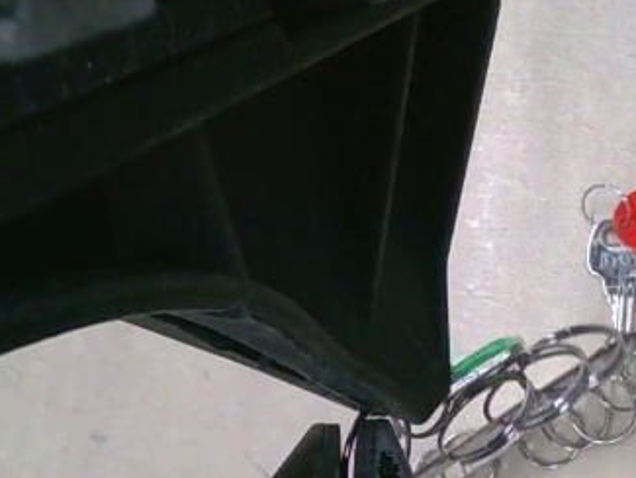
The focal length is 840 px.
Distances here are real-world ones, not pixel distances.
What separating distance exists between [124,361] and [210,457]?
0.216 ft

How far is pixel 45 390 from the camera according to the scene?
1.309ft

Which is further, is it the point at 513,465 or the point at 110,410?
the point at 110,410

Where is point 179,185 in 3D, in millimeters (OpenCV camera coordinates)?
(-12, -5, 77)

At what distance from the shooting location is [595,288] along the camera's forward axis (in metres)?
0.28

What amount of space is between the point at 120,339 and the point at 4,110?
0.34 meters

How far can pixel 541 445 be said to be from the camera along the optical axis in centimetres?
27.2

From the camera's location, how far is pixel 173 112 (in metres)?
0.07

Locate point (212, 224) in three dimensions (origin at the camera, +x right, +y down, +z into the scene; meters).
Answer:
(-0.010, -0.001, 0.081)

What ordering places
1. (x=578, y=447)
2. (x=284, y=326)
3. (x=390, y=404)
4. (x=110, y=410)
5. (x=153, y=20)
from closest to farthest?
(x=153, y=20), (x=284, y=326), (x=390, y=404), (x=578, y=447), (x=110, y=410)

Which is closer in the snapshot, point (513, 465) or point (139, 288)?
point (139, 288)

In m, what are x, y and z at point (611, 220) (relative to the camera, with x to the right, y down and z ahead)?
(0.100, -0.006, 0.279)

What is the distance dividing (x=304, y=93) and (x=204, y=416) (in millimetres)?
260

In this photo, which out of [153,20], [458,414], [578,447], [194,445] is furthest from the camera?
[194,445]

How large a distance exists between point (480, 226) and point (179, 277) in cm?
24.2

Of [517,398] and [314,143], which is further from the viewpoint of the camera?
[517,398]

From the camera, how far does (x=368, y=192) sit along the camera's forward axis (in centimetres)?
11.8

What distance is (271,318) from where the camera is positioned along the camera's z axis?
3.76 inches

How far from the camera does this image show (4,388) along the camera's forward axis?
0.41 meters

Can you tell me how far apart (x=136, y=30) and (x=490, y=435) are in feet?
0.79

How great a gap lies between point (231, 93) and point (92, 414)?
33.1cm

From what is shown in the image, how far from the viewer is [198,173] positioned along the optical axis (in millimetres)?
79

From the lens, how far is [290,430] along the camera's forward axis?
0.32 meters
